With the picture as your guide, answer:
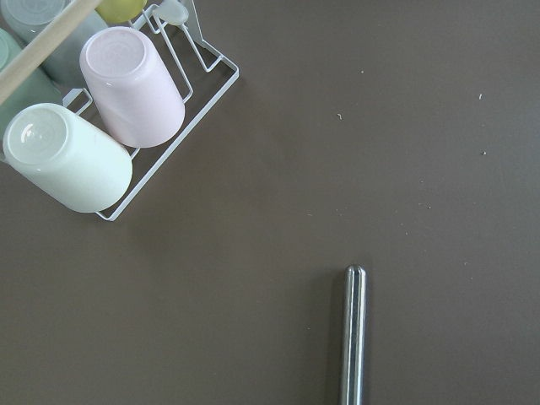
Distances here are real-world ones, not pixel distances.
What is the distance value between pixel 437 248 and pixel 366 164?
0.12 metres

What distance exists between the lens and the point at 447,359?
0.43 metres

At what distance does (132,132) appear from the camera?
0.34m

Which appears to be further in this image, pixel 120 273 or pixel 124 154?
pixel 120 273

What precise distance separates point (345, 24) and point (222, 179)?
0.805 feet

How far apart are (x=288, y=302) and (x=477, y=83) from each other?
1.145 feet

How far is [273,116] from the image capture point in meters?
0.46

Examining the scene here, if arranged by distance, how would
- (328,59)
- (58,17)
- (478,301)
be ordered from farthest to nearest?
(328,59) → (478,301) → (58,17)

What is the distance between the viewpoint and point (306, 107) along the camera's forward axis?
465 mm

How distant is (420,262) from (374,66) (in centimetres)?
24.0

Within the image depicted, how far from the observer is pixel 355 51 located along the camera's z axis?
479mm

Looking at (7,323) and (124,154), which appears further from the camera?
(7,323)

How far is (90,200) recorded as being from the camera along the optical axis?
0.33 metres

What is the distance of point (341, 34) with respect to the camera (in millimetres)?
482

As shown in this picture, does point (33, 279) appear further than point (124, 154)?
Yes

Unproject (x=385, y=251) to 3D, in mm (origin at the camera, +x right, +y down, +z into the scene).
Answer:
(129, 52, 443)

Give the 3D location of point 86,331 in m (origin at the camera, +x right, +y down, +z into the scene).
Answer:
(-0.196, 0.134, 0.417)

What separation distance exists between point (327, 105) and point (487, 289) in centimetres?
27.8

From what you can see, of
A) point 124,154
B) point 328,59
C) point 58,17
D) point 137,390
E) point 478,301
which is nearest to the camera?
point 58,17

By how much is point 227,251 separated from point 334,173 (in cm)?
15.1

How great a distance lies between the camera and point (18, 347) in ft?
1.35

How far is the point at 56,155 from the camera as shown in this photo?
0.28m

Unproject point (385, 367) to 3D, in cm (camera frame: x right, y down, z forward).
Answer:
(12.4, 17.6, 42.4)
